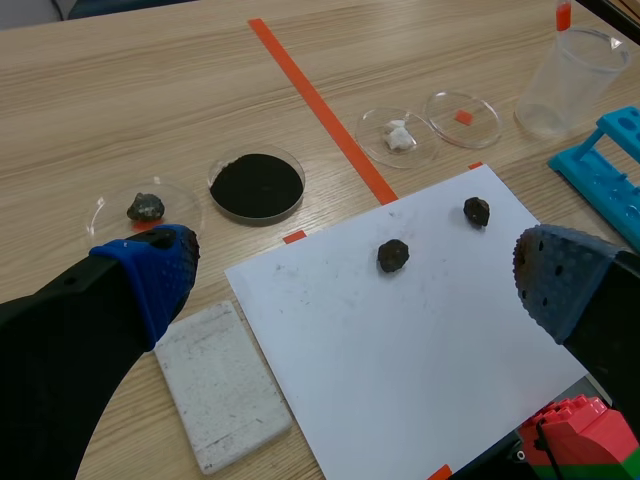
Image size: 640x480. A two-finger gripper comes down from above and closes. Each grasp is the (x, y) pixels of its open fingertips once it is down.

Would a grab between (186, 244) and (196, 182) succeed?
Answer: No

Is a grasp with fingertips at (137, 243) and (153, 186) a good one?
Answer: Yes

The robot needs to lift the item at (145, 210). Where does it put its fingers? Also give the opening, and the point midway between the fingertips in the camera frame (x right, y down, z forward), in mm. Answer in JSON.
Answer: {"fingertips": [[144, 247], [151, 183]], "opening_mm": 66, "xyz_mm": [-148, -28, 331]}

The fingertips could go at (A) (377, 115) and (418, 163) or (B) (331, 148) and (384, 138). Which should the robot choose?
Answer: A

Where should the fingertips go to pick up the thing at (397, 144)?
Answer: [[375, 143], [416, 133]]

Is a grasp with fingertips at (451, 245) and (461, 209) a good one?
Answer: No

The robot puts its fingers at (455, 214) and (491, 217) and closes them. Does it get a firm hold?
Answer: Yes

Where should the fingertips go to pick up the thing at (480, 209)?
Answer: [[454, 230], [493, 200]]

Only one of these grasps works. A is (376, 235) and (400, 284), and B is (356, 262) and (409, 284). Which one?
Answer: A

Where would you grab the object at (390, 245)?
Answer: [[366, 245], [415, 271]]

